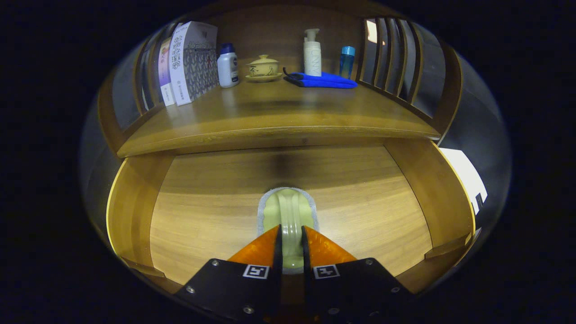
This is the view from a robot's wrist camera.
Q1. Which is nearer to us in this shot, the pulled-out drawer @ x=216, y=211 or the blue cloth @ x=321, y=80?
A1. The pulled-out drawer.

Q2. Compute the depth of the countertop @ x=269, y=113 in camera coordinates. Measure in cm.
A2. 15 centimeters.

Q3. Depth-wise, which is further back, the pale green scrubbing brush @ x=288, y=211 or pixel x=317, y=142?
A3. Pixel x=317, y=142.

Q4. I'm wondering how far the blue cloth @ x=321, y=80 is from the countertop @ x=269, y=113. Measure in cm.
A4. 18 centimeters.

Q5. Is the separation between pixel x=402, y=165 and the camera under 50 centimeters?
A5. Yes.

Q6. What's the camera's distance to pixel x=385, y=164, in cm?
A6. 26 centimeters.

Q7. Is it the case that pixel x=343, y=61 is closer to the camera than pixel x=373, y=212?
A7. No.

